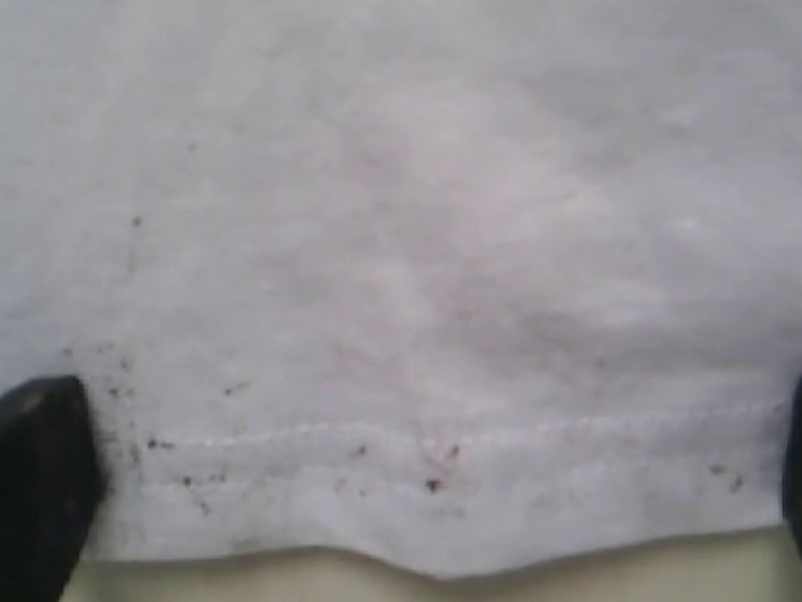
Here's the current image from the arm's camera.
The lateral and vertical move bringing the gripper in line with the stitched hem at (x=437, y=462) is 0.0 inches to the left and 0.2 inches down.
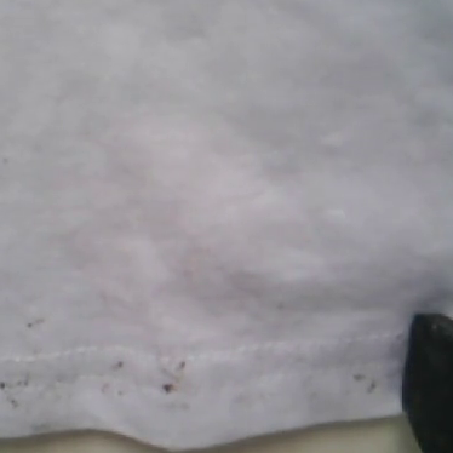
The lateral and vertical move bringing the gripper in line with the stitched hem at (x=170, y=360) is 0.0 inches to the left and 0.1 inches down.
